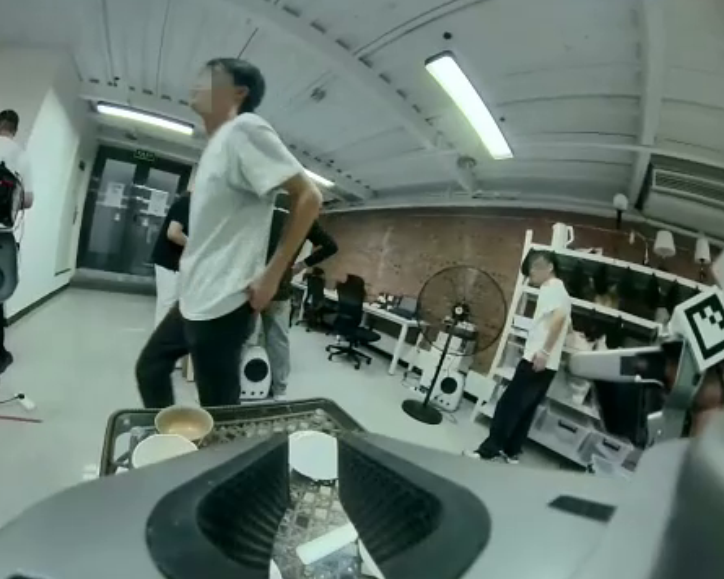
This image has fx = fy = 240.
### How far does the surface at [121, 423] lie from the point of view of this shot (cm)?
Maybe 30.9 cm.

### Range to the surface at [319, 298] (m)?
4.427 m, roughly.

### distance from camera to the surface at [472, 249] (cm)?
It's roughly 346.0 cm from the lens.

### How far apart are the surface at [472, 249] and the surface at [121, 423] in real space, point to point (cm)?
Just about 385.6 cm.

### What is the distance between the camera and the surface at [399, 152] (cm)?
It's 324.5 cm away.

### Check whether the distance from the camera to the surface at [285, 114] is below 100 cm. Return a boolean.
false

